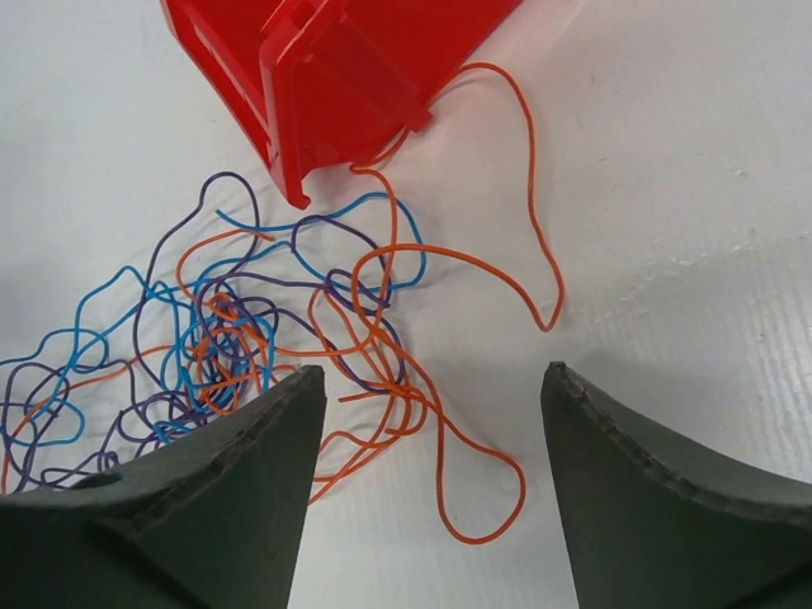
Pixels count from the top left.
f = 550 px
> Am I to the right of the red bin seen at [327, 70], meaning I should slide left? True or false?
true
> how much further does the gripper need to advance to be level with the red bin seen at [327, 70]
No need to be exact.
82 mm
